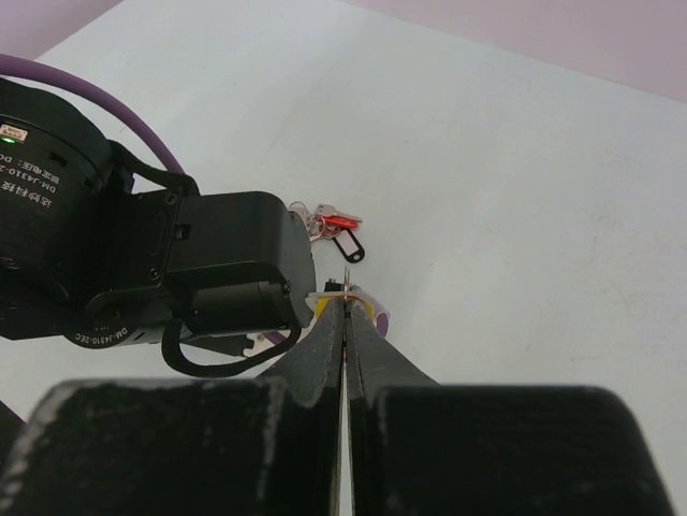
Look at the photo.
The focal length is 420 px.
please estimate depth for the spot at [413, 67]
Close to 59.1 centimeters.

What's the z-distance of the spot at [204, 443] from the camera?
Roughly 3.0 centimeters.

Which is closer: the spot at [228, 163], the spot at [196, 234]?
Closer: the spot at [196, 234]

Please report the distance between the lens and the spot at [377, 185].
Close to 48.4 centimeters.

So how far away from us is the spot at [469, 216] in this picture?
I'd say 45.6 centimeters.

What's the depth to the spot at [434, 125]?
Roughly 53.0 centimeters from the viewpoint.

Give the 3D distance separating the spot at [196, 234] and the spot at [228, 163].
I get 35.8 centimeters.

